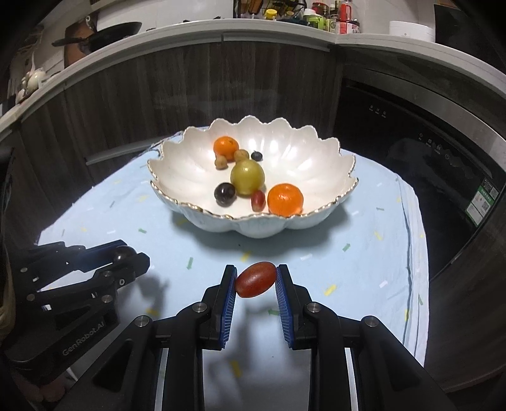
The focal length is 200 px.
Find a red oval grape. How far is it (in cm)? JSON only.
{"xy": [255, 279], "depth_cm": 11.3}
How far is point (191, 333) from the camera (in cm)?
6.2
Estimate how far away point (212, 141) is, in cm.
33.6
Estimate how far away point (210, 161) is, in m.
0.33
